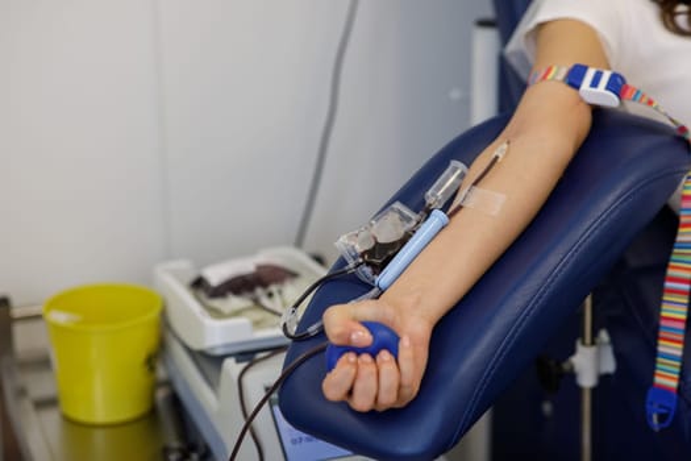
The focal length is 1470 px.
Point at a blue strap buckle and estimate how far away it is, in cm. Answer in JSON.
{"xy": [596, 84], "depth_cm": 160.0}
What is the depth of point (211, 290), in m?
2.02
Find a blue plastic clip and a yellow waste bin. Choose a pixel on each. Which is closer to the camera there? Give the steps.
Blue plastic clip: pixel (412, 249), depth ≈ 151.4 cm
Yellow waste bin: pixel (104, 351), depth ≈ 196.4 cm
Compare the depths: 151.4 < 196.4
Closer: blue plastic clip
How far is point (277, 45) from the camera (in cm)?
222.8
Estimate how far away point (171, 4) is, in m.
2.13
